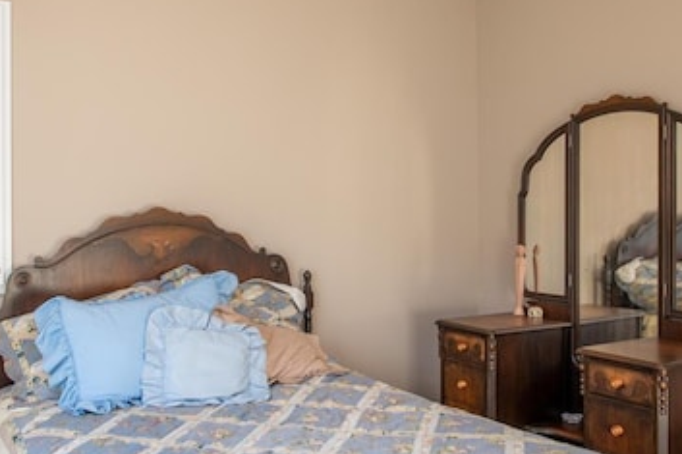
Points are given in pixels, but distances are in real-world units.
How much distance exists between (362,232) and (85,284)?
1.36 metres

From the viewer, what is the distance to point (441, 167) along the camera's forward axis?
169 inches

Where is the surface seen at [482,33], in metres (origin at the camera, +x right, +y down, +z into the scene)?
(0.76, -1.04, 4.33)

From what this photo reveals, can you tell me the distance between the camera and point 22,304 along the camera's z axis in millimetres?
3237

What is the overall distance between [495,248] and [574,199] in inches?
28.0

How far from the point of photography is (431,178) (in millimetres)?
4272

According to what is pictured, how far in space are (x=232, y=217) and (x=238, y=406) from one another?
1123 millimetres

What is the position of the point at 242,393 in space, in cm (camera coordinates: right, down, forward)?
(-34, 58, 289)

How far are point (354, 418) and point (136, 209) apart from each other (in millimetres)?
1419

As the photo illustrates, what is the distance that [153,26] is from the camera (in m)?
3.52

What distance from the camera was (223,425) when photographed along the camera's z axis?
2.59 meters

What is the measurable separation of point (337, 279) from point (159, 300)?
115cm

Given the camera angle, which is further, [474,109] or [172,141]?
[474,109]

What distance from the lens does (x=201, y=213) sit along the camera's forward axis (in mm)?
3644

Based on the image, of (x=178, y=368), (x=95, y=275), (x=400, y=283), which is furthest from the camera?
(x=400, y=283)

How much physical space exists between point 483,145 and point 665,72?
1226 millimetres

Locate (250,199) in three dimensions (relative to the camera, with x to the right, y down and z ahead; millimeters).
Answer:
(-414, -126, 3764)

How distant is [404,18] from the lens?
4.17 m

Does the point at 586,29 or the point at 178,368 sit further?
the point at 586,29

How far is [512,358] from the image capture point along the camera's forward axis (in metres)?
3.57

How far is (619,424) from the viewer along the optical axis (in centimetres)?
292

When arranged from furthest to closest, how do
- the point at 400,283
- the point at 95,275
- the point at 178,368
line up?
1. the point at 400,283
2. the point at 95,275
3. the point at 178,368
